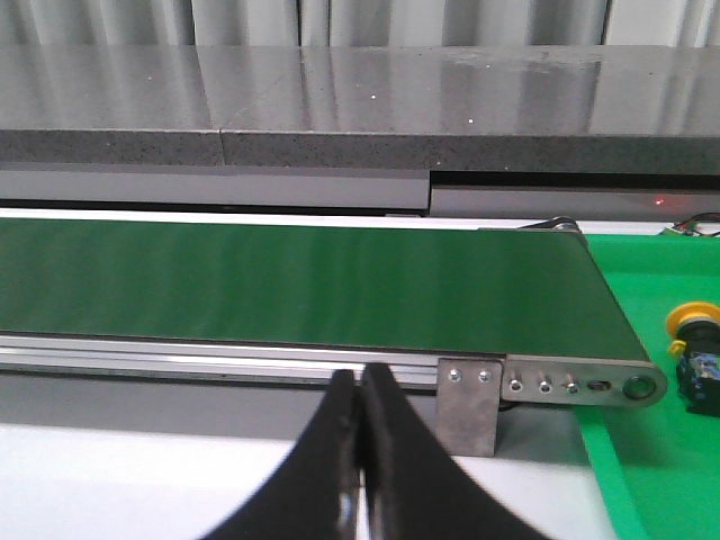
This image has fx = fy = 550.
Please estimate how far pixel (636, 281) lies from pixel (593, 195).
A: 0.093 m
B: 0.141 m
B
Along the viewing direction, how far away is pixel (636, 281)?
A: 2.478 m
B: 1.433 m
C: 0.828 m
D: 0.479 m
D
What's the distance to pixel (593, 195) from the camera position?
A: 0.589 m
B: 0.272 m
A
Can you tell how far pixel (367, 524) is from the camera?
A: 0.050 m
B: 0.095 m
B
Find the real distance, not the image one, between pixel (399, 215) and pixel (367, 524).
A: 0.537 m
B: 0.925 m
A
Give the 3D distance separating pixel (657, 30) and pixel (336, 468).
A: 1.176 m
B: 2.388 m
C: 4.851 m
A
